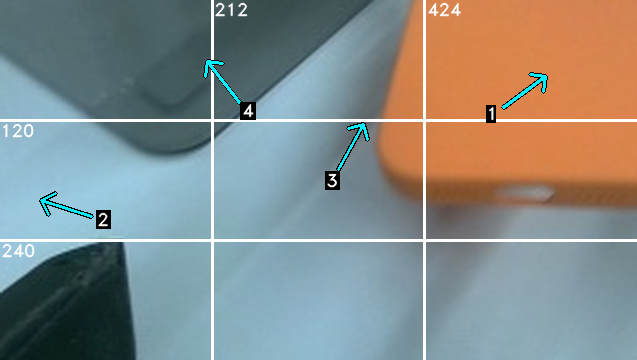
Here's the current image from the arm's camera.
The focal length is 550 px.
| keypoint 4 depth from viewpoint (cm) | 22.4 |
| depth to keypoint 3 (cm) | 21.2 |
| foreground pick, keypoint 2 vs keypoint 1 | keypoint 1 |
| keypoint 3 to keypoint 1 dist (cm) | 8.5 |
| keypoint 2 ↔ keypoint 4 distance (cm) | 8.2 |
